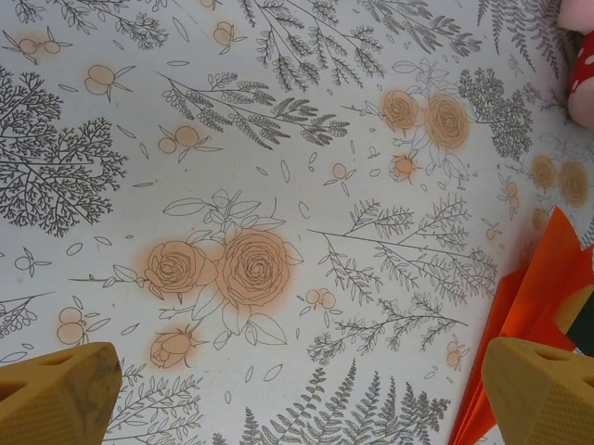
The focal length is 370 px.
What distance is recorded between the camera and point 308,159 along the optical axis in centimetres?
21.5

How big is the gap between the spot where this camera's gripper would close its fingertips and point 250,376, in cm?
11.3

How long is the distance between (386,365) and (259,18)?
222 mm

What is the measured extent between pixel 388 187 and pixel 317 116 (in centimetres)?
6.4

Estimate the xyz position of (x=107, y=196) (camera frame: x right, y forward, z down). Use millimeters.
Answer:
(-88, 172, -13)

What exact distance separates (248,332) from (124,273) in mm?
69

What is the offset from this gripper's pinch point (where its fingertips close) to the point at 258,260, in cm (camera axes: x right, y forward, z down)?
(-2.1, 10.6, -1.4)

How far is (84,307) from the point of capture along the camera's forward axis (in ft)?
0.545

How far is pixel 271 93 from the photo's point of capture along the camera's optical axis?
8.20 inches

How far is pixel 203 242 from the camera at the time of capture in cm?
18.8

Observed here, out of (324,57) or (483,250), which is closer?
(324,57)

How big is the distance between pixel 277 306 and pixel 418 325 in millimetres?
100

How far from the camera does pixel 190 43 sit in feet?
0.630

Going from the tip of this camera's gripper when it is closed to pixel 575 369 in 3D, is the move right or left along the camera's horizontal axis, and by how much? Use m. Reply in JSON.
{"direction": "right", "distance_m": 0.054}

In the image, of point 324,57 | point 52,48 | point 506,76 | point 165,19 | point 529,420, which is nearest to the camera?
point 529,420

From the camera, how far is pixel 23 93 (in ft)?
0.531

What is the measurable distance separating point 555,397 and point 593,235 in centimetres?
32.8

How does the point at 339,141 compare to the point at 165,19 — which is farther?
the point at 339,141

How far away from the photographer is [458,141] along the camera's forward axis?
0.262 m

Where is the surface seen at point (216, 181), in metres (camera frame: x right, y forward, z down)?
(-0.040, 0.193, -0.022)

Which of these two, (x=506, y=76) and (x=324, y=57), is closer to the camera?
(x=324, y=57)

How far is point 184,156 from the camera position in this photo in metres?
0.187

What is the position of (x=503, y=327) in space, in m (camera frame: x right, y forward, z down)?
(0.153, 0.263, 0.076)

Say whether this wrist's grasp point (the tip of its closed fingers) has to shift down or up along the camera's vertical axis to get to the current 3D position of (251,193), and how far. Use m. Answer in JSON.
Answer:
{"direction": "up", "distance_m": 0.051}

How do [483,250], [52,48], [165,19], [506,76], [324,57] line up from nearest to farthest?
[52,48] → [165,19] → [324,57] → [483,250] → [506,76]

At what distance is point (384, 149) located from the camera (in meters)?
0.236

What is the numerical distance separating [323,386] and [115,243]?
13.7cm
